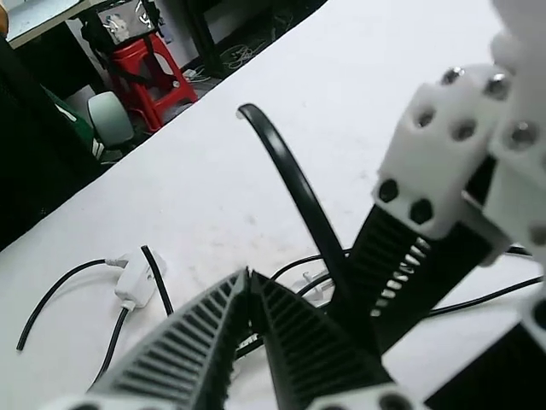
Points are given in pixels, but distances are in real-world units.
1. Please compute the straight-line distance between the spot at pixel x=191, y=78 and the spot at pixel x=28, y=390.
2050 millimetres
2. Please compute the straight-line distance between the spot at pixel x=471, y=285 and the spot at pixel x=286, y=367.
229 millimetres
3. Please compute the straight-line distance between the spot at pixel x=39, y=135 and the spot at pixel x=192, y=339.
622 millimetres
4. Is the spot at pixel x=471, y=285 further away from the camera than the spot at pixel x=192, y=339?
yes
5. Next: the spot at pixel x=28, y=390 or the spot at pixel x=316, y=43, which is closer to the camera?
the spot at pixel x=28, y=390
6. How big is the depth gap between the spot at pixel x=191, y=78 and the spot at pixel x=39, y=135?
1586 millimetres
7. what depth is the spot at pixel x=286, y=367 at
91 millimetres
